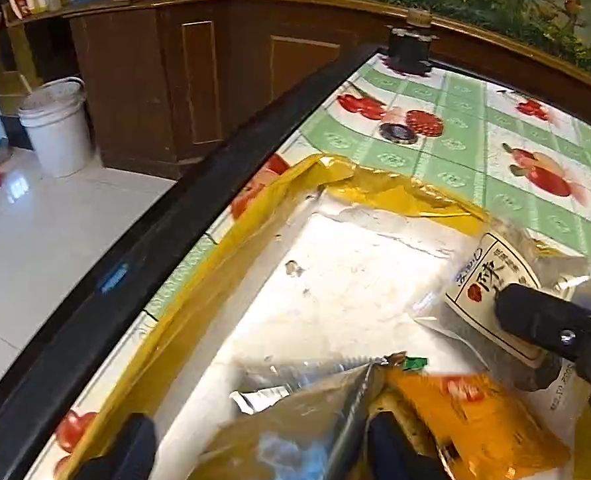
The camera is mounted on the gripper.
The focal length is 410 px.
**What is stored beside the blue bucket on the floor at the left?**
The bucket is white, not blue.

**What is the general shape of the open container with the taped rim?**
Rectangular

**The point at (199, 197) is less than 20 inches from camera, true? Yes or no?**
yes

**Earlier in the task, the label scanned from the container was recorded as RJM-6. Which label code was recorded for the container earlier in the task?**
RJM-6

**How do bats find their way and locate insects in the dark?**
Many bats use echolocation, emitting high-pitched calls and listening for the returning echoes.

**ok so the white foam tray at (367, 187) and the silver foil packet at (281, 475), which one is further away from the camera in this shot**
Checking the white foam tray at (367, 187) against the silver foil packet at (281, 475), the farther from the camera turns out to be the white foam tray.

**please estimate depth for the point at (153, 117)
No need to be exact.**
In camera coordinates, the point at (153, 117) has a depth of 56 inches.

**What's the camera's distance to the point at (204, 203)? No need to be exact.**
The distance from the camera to the point at (204, 203) is 10 inches.

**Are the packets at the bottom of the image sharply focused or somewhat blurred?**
Somewhat blurred

